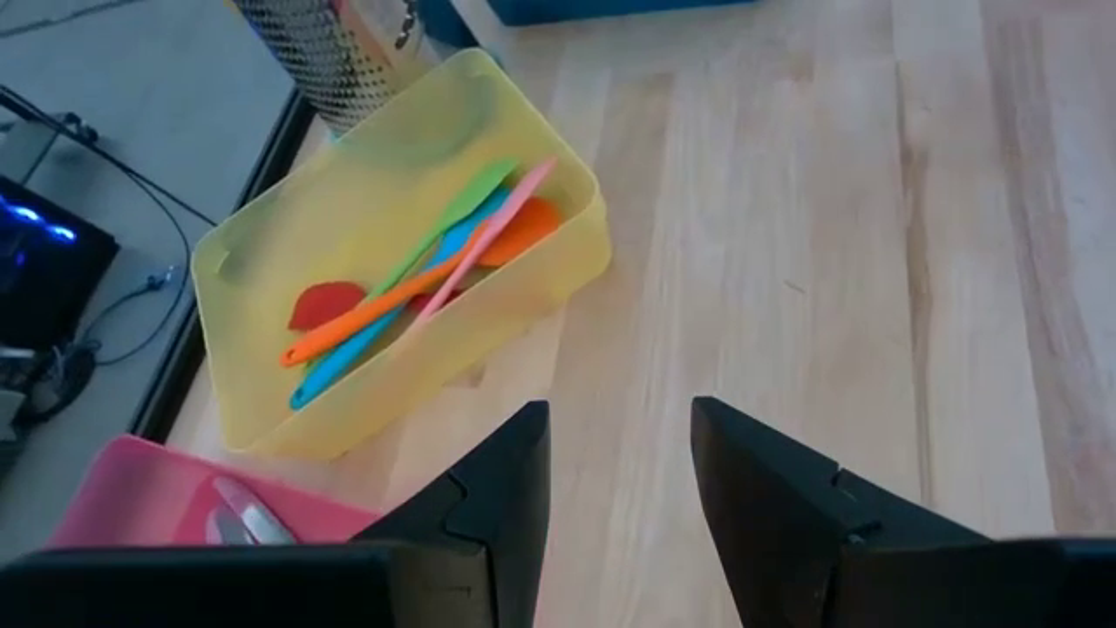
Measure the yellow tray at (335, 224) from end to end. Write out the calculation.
Actual size ≈ 25.6 cm
Opposite edges: (216, 392), (561, 139)
Size in the image = sqrt((561 - 216)^2 + (392 - 139)^2) = 428 px
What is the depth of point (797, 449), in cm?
8.2
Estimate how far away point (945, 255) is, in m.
0.290
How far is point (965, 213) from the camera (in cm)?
29.5
